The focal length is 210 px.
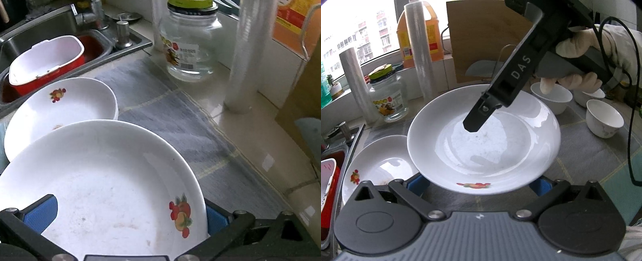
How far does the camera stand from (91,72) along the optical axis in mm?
416

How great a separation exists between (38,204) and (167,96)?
0.280 meters

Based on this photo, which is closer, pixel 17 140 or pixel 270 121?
pixel 17 140

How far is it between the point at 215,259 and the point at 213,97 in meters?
0.324

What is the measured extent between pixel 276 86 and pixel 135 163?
11.47 inches

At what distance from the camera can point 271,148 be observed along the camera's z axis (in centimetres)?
28.6

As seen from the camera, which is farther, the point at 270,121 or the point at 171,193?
the point at 270,121

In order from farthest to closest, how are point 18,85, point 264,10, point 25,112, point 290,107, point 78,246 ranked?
1. point 18,85
2. point 25,112
3. point 290,107
4. point 264,10
5. point 78,246

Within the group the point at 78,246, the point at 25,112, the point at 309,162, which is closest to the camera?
the point at 78,246

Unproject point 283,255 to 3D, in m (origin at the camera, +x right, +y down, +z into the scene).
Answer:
(0.041, 0.037, 0.051)

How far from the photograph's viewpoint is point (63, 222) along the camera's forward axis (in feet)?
0.466

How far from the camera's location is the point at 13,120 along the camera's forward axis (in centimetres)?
28.5

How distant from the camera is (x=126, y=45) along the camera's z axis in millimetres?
479

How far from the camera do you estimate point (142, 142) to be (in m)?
0.159

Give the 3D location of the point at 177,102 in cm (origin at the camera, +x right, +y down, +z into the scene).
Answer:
(2.7, -4.4, 34.1)

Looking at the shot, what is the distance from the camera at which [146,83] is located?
1.228 feet

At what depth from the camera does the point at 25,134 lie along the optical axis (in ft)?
0.973

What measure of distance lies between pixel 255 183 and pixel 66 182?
225 mm

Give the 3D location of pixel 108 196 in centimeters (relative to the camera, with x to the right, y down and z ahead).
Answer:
(-3.9, 5.0, 15.5)

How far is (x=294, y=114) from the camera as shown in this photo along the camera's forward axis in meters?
0.221

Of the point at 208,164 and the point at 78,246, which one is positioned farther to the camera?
the point at 208,164

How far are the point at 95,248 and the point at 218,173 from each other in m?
0.182

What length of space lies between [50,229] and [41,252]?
0.355 feet
